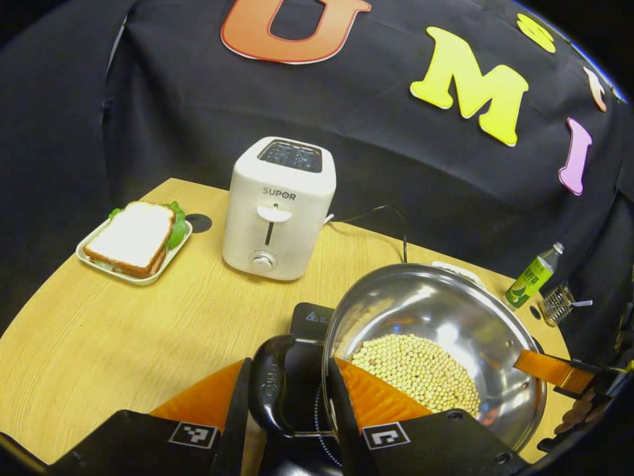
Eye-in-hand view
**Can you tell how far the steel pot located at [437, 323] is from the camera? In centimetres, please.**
24.2 cm.

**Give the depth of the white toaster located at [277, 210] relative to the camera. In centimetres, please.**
26.6 cm.

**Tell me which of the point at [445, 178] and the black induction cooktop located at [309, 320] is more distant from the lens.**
The point at [445, 178].

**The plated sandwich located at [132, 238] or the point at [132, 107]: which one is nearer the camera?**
The plated sandwich located at [132, 238].

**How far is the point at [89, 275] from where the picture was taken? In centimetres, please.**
21.7 cm.

